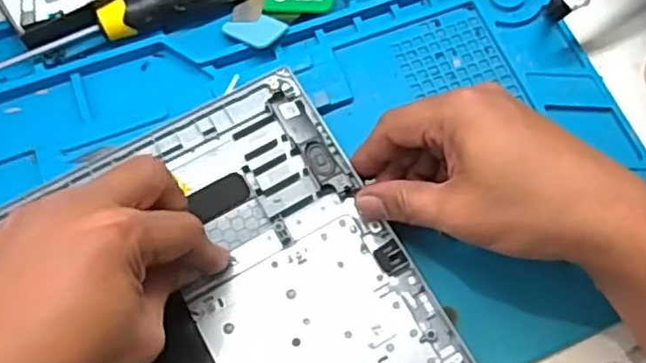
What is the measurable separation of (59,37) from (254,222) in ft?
0.575

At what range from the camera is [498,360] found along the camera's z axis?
36.6 centimetres

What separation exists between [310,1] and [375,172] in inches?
5.26

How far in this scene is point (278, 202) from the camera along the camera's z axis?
1.296 feet

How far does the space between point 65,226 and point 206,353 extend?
11.4 cm

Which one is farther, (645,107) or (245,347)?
(645,107)

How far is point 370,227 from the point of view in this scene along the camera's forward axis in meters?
0.386

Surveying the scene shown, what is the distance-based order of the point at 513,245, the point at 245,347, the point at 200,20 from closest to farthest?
1. the point at 513,245
2. the point at 245,347
3. the point at 200,20

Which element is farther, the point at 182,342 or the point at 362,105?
the point at 362,105

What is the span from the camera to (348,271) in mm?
378

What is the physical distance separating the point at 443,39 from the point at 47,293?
285mm

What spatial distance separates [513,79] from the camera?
425 millimetres

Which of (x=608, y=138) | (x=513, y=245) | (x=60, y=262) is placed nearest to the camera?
(x=60, y=262)

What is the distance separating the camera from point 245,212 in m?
0.394

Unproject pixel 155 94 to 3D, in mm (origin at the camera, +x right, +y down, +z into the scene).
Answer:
(-104, -55, 432)

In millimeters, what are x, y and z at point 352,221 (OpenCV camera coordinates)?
(18, 23, 388)

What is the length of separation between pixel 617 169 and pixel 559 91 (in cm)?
12.2

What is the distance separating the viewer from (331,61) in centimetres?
43.1

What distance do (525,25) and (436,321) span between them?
0.684 feet

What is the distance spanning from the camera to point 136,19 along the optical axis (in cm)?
43.1

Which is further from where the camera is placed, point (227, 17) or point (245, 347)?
point (227, 17)

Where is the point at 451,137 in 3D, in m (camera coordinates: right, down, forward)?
(0.064, -0.022, 0.327)

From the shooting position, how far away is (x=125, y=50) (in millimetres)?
442
